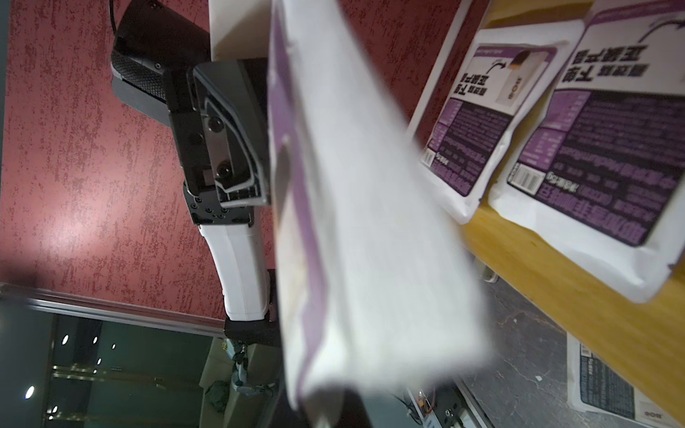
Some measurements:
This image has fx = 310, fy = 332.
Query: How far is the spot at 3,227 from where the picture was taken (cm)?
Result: It's 62.7cm away.
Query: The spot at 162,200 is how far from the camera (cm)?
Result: Its depth is about 70.5cm.
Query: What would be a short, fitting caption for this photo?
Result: Robot arm beside shelved pouches
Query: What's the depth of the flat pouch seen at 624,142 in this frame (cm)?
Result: 14.2cm from the camera.
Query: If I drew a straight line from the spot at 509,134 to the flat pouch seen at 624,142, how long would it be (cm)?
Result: Around 6.2cm, point to point.
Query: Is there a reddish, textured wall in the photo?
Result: Yes, a reddish textured wall is visible behind the robot arm.
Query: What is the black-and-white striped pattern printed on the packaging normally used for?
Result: Scanning to identify the product
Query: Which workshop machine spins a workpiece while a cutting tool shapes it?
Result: A lathe
